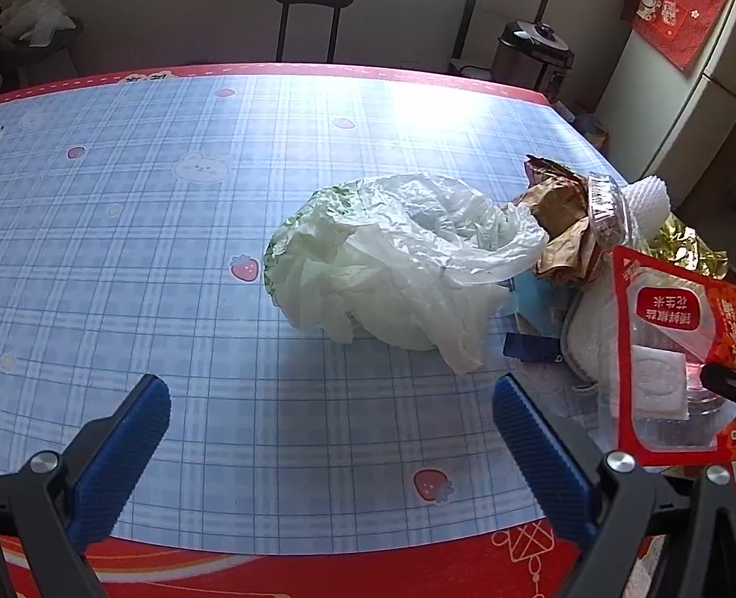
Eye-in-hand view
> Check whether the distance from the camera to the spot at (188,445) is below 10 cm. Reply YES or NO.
NO
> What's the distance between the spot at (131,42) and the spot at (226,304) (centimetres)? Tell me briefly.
Straight-line distance, the spot at (131,42) to the spot at (226,304): 125.2 cm.
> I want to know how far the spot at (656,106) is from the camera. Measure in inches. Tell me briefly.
In this image, the depth of the spot at (656,106) is roughly 48.6 in.
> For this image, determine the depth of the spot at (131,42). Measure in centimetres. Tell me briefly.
The estimated depth of the spot at (131,42) from the camera is 96.7 cm.
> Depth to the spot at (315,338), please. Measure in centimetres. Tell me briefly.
Measured from the camera, the spot at (315,338) is 31.8 cm away.
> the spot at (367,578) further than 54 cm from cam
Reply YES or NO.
NO
